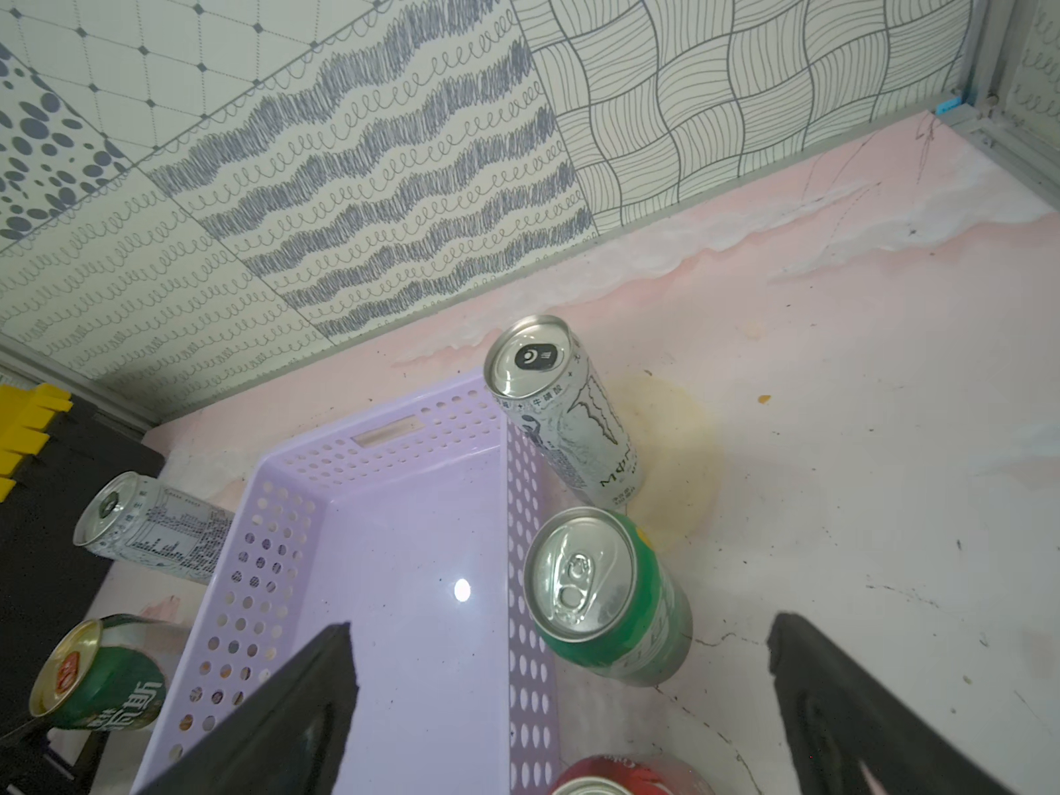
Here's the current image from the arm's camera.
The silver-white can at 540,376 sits 23.2 centimetres from the camera.
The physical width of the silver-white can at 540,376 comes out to 4.8 centimetres.
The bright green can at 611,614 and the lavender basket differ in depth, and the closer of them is the bright green can.
